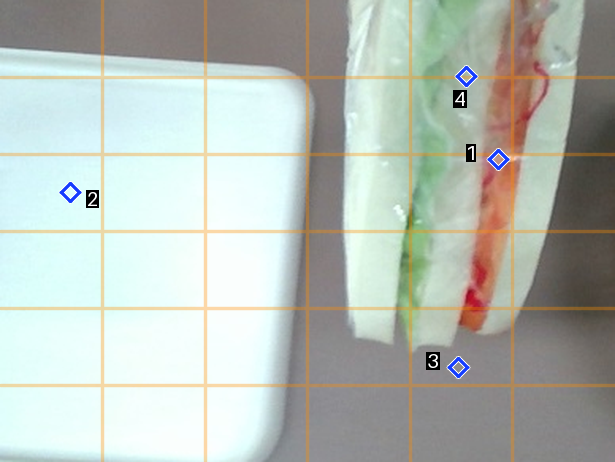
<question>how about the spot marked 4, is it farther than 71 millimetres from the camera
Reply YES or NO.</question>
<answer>YES</answer>
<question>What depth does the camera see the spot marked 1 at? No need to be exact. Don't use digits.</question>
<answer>one hundred twenty-six millimetres</answer>
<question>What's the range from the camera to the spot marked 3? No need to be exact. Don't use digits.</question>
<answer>three hundred eighty-two millimetres</answer>
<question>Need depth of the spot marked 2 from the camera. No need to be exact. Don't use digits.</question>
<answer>four hundred twenty millimetres</answer>
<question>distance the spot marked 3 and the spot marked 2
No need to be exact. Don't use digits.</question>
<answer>two hundred seventy-four millimetres</answer>
